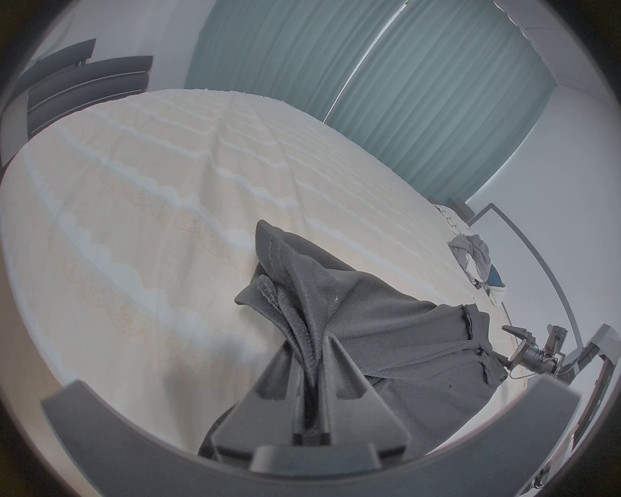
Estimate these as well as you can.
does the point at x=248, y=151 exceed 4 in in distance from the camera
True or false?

true

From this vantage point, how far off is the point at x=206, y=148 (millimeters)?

176 mm

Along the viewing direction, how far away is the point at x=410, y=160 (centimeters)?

133.3 cm

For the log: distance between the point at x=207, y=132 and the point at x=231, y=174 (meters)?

0.124 m

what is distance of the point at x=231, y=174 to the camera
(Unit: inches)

6.7 in

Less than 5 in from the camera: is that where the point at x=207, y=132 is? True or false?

false

